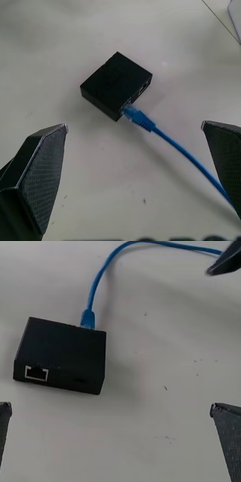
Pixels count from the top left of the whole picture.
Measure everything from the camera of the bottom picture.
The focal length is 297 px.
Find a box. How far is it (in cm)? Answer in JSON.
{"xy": [61, 355], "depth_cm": 18.4}
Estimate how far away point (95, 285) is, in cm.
26.8
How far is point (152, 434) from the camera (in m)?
0.176
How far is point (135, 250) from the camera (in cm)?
34.2
